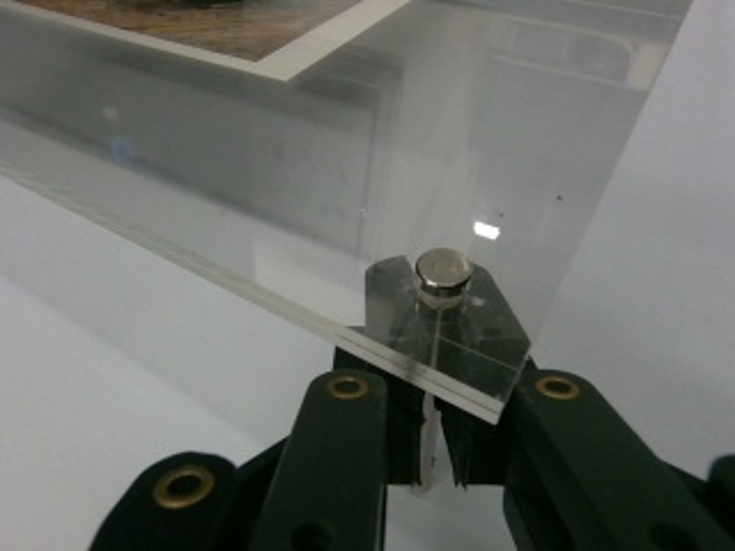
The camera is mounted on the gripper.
1. how far away is the surface at (315, 359) from the camera in this shot
Options: 12.9 cm | 3.7 cm | 6.9 cm
12.9 cm
2. The surface at (577, 359) to the surface at (614, 223), how far?
Options: 4.5 cm | 7.4 cm
4.5 cm
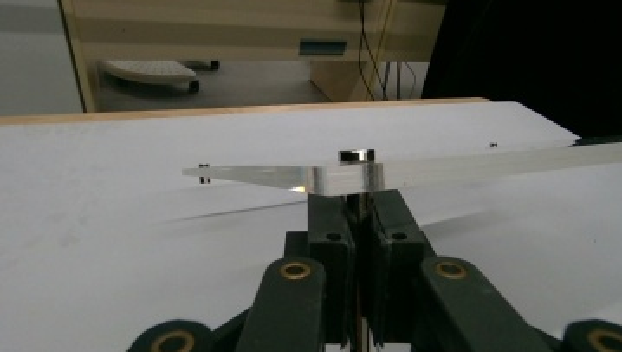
3. how far away is the surface at (252, 285) from the camera in this shot
Options: 50.4 cm | 26.1 cm
26.1 cm
4. The surface at (123, 224) to the surface at (305, 97), how far?
Options: 173.9 cm | 279.2 cm
173.9 cm
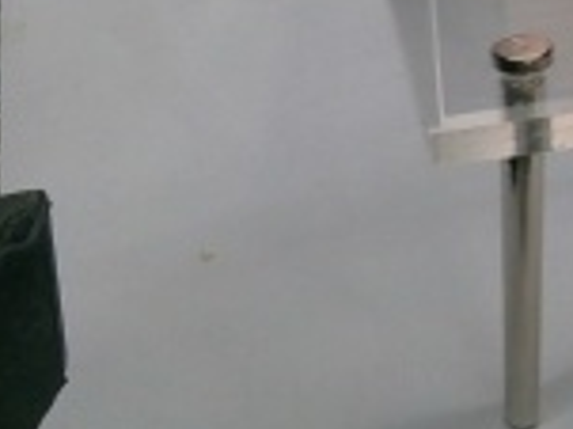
5. how far away is the surface at (263, 415) from the camera in this shot
Options: 15.7 cm | 9.0 cm
15.7 cm
6. The surface at (263, 415) to the surface at (358, 70), how far?
Options: 9.4 cm | 20.3 cm | 2.0 cm | 4.4 cm
9.4 cm
